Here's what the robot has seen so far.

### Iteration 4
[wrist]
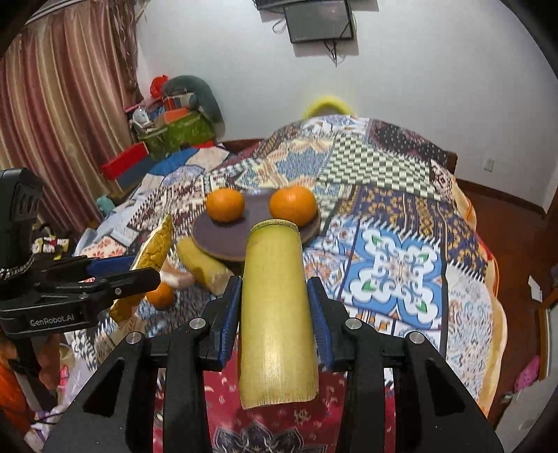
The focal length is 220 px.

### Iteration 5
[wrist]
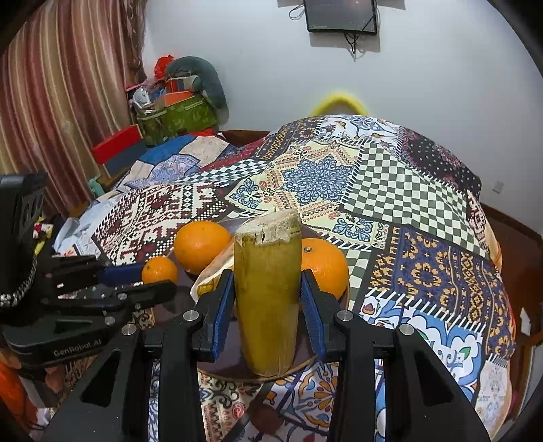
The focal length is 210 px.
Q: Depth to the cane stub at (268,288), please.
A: The camera sees the cane stub at (268,288) at a depth of 102mm.
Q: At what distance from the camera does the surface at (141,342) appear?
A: The picture puts the surface at (141,342) at a depth of 61mm.
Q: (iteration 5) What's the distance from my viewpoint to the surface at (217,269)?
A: Relative to the camera, the surface at (217,269) sits at a depth of 148mm.
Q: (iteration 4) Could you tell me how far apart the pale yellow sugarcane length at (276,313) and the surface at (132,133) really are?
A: The surface at (132,133) lies at a distance from the pale yellow sugarcane length at (276,313) of about 2071mm.
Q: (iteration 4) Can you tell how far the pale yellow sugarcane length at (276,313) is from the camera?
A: Seen from the camera, the pale yellow sugarcane length at (276,313) lies at a depth of 91mm.
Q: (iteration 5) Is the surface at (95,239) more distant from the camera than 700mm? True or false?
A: False
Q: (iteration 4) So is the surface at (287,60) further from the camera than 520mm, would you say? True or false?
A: True
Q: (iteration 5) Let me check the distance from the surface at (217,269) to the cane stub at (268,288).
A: The Euclidean distance from the surface at (217,269) to the cane stub at (268,288) measures 58mm.
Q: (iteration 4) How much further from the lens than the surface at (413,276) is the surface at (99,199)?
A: The depth offset of the surface at (99,199) relative to the surface at (413,276) is 1112mm.
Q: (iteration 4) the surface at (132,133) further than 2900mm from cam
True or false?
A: False
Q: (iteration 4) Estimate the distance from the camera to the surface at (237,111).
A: The depth of the surface at (237,111) is 1505mm.
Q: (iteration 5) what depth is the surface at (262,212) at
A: Seen from the camera, the surface at (262,212) lies at a depth of 303mm.
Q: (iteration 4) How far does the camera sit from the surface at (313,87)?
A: Along the camera's viewing axis, the surface at (313,87) is 1167mm out.
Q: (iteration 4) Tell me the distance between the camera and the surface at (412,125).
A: The surface at (412,125) has a depth from the camera of 1048mm.
